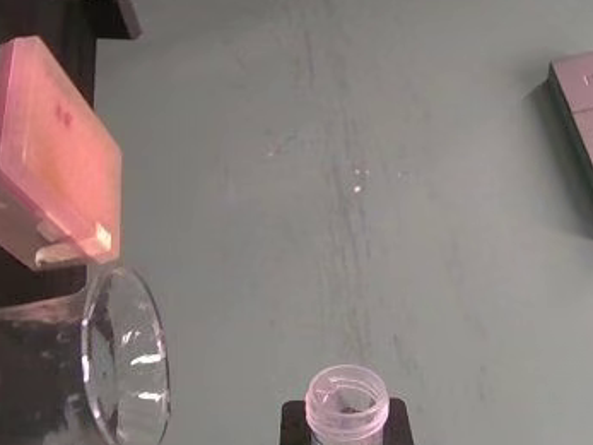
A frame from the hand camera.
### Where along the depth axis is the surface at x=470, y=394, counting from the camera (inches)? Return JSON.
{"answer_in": 29.3}

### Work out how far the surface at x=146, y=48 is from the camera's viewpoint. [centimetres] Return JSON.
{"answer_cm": 103.4}

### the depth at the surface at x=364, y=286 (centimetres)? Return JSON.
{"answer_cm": 81.8}

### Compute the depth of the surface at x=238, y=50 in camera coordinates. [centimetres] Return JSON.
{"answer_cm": 99.8}

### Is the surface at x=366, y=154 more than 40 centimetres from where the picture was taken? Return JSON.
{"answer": true}

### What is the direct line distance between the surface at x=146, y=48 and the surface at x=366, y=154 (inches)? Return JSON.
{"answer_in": 15.7}

